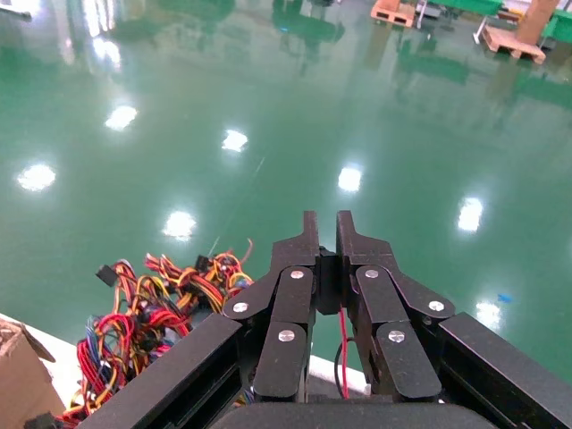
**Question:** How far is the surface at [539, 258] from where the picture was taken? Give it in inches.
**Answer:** Around 91.2 in

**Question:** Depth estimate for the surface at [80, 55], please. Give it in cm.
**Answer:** Around 334.7 cm

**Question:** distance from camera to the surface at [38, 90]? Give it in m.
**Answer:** Around 2.835 m

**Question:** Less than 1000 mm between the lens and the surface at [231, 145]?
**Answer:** No

